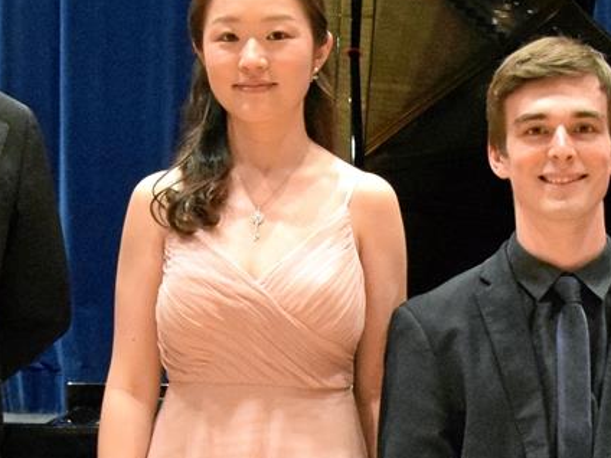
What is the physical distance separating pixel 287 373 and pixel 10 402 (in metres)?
3.09

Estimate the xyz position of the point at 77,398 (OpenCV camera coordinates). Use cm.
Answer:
(-49, 37, 329)

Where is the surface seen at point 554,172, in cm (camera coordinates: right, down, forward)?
(38, -9, 223)

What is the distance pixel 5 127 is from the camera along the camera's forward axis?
99.2 inches

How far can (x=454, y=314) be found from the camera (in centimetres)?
227

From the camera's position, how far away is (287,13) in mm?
2360

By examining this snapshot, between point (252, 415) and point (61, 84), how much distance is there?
3.13 meters

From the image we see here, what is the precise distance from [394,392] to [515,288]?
25 cm

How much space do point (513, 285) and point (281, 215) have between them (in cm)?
39

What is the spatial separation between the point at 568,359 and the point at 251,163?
0.62 metres

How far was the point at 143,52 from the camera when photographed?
5.29m

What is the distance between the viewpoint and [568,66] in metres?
2.27

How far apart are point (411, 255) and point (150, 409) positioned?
102 centimetres

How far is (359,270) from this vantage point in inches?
93.6

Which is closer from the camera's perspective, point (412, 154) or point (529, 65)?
point (529, 65)

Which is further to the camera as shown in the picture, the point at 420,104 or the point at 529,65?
the point at 420,104

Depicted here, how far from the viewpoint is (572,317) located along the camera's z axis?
2239 millimetres

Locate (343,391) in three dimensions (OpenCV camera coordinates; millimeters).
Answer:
(62, 263, 2410)

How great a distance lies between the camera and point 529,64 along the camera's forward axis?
230 centimetres

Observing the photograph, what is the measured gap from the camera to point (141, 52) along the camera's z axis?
17.4 ft

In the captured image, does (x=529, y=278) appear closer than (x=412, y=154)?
Yes
